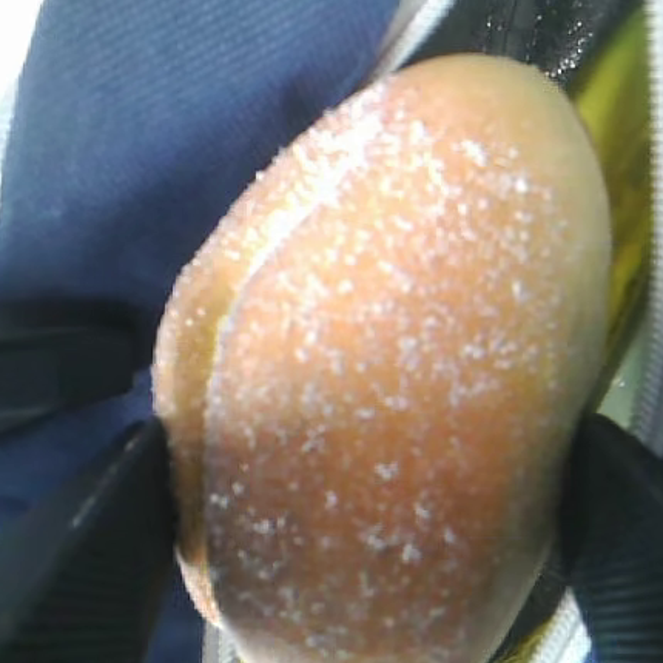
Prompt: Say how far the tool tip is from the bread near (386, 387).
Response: around 3.4 centimetres

